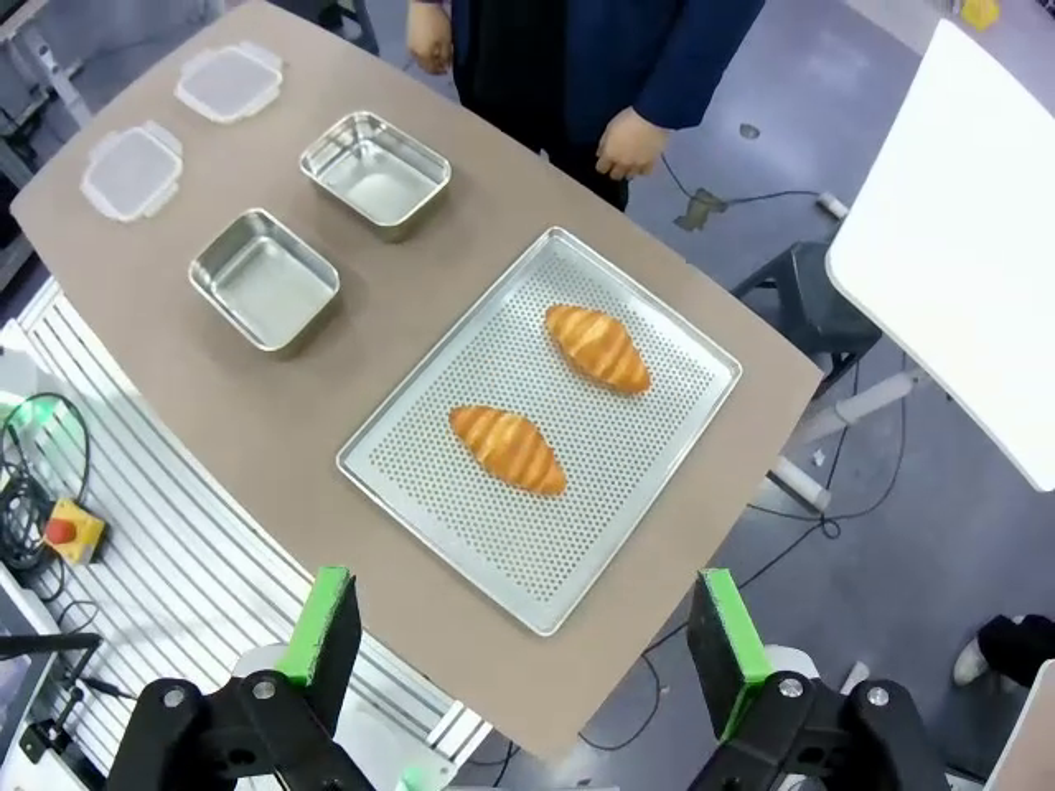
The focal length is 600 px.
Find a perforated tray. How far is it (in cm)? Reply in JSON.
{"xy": [533, 551], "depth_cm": 64.1}
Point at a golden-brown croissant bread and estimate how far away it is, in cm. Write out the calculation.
Pixel: (511, 449)
Edges: (468, 405), (556, 494)
Span in pixels = sqrt((556 - 468)^2 + (494 - 405)^2) = 125 px
Physical span: about 13.6 cm
Depth = focal length * physical span / span in pixels = 600 * 13.6 / 125 = 65.3 cm
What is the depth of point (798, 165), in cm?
195.4
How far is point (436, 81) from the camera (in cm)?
188.2
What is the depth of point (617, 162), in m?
0.856
